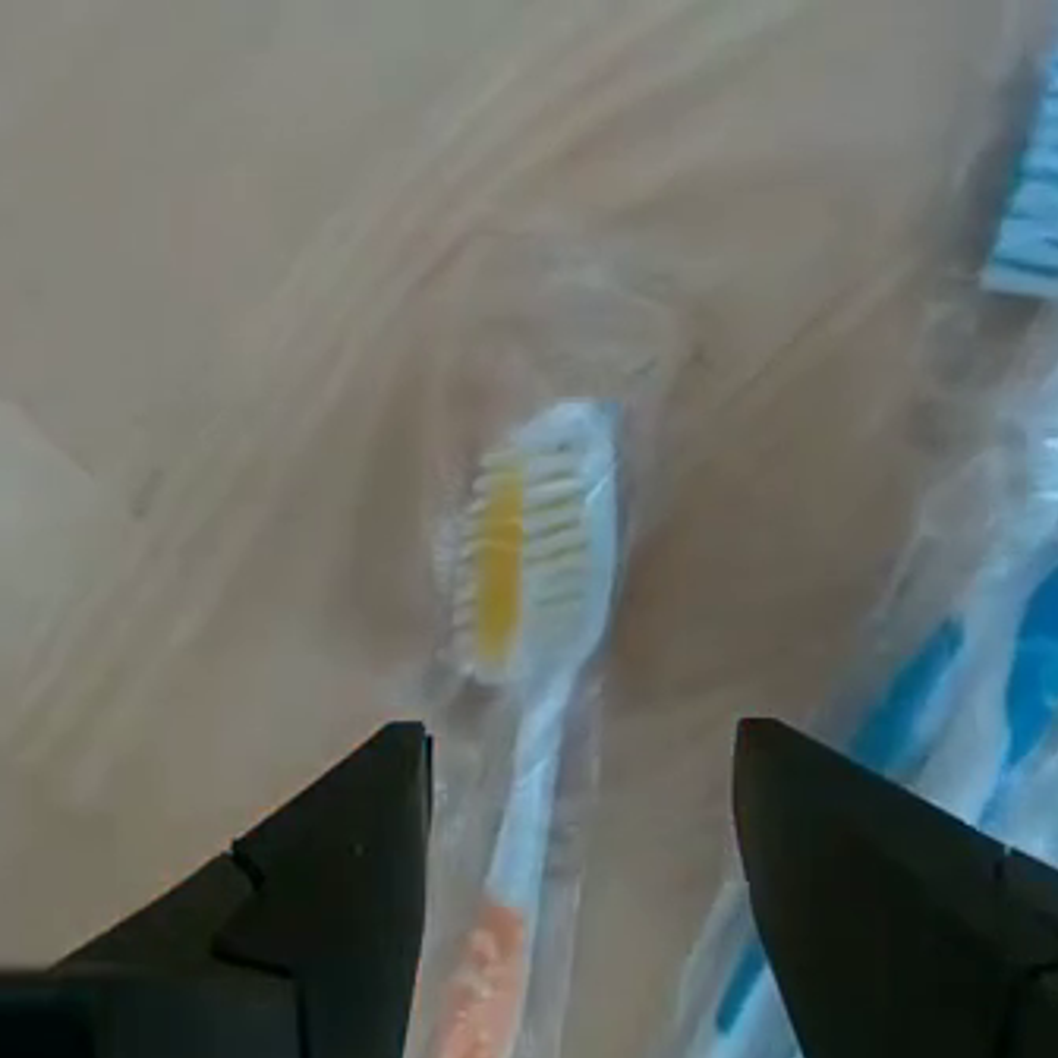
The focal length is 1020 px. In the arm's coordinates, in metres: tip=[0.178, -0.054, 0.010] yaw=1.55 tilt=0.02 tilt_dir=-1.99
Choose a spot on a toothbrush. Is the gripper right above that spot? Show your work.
Toothbrush: pixel (540, 533)
Where the gripper would land: (563, 669)
Error right in the image ≈ -0.003 m
Error up in the image ≈ 0.018 m
Image right, in the arm's axes = (cos(yaw), sin(yaw)) = (cos(1.55), sin(1.55)) = (0.021, 1.000)
Image up, in the arm's axes = (-sin(yaw), cos(yaw)) = (-1.000, 0.021)
Move = error right * image right + error up * image up = -0.003 * (0.021, 1.000) + 0.018 * (-1.000, 0.021) = (-0.018, -0.003) m
Goal = tip + move = (0.178, -0.054) + (-0.018, -0.003) = (0.160, -0.057) m
Length of the move = sqrt((-0.018)^2 + (-0.003)^2) = 0.018 m
Lined up (within 0.02 m)? 0.018 < 0.02, so yes
